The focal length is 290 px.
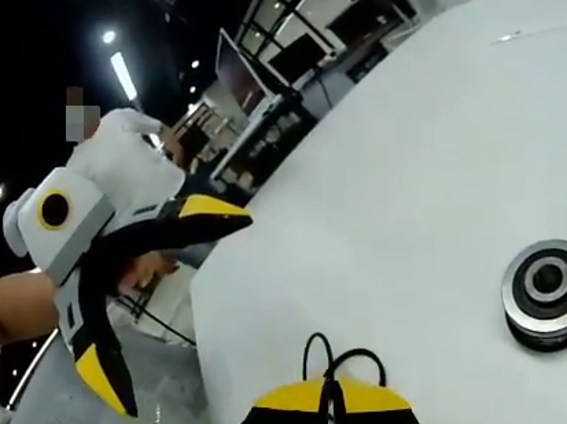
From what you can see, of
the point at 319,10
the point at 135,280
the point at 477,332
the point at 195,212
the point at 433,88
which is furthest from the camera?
the point at 319,10

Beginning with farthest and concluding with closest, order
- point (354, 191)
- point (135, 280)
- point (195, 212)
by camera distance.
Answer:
point (354, 191), point (135, 280), point (195, 212)

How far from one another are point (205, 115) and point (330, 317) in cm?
459.7

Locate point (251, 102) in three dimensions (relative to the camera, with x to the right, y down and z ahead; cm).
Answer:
(-9.6, -30.6, 77.0)

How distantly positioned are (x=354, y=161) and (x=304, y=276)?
0.543 ft

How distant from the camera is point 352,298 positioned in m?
0.184

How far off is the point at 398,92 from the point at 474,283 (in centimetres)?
38.3

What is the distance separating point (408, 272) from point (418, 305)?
2.6 cm

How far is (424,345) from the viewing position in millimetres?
118

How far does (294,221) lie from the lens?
359 millimetres

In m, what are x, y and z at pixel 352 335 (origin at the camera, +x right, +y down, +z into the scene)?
(0.040, 0.075, 0.161)

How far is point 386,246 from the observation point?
0.193 metres

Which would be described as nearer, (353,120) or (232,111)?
(353,120)

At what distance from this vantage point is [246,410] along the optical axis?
18.2 centimetres

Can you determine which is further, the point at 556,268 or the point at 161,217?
the point at 161,217

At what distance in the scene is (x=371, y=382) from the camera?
126 millimetres

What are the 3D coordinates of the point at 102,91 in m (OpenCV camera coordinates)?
(-2.081, -1.364, 2.591)

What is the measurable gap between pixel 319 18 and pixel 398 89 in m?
3.450

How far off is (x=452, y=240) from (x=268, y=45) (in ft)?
14.977

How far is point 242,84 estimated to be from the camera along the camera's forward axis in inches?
28.91

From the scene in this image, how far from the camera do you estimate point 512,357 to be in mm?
78

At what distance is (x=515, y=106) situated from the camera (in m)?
0.173
